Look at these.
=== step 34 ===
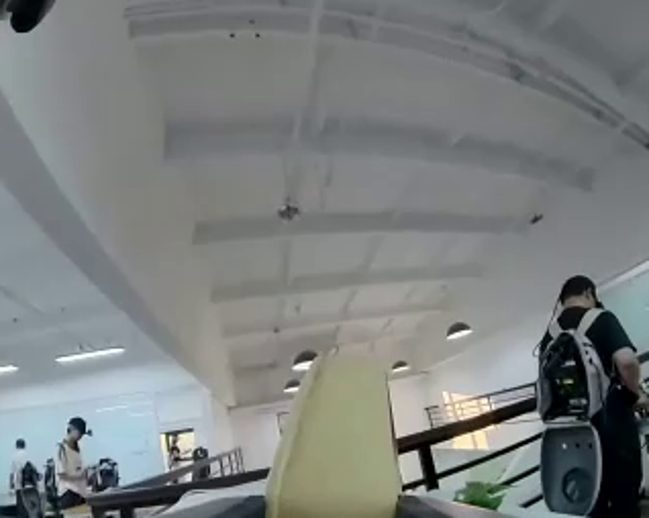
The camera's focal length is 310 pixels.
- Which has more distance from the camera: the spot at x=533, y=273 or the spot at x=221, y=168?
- the spot at x=533, y=273
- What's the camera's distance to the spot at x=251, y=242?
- about 4.26 meters
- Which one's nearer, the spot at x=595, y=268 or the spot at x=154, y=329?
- the spot at x=154, y=329
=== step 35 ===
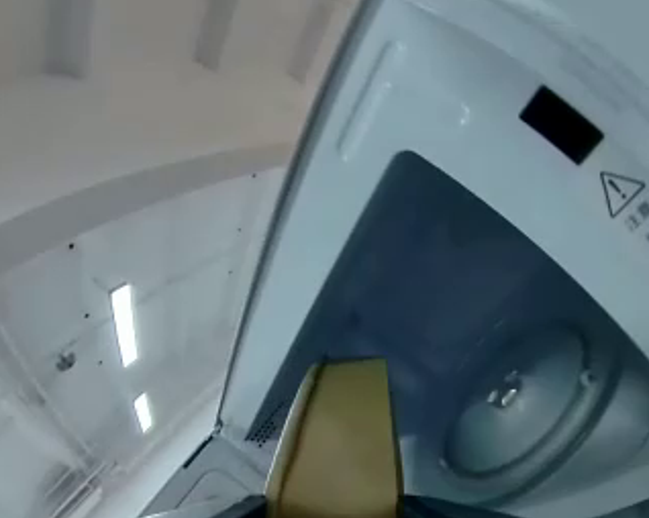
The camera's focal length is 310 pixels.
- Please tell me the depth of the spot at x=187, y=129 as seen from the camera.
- about 1.87 meters
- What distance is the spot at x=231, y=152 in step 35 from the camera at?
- about 1.88 meters
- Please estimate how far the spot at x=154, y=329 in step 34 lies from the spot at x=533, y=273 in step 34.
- about 5.83 meters
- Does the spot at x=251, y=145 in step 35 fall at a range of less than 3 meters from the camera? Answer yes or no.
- yes
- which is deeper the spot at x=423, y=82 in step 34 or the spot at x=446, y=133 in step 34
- the spot at x=446, y=133 in step 34
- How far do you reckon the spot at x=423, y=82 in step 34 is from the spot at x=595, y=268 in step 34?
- about 3.87 meters
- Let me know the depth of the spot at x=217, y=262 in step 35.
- about 5.45 meters
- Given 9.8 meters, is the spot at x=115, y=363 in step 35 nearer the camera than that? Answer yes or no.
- yes
